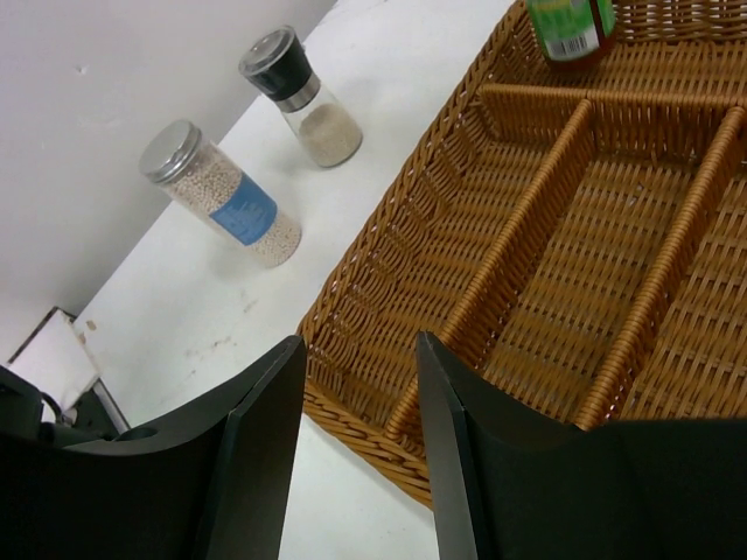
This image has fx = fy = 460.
> How far must the end effector move forward until its tips are level with the silver-capped jar at (x=216, y=193)?
~22.7 centimetres
> Is the fingertip distance to the black-headed grinder at (x=298, y=98) shorter than 20 centimetres?
No
> How far do the fingertips need to slide left or right to match up with the silver-capped jar at (x=216, y=193)?
Left: 12.8 centimetres
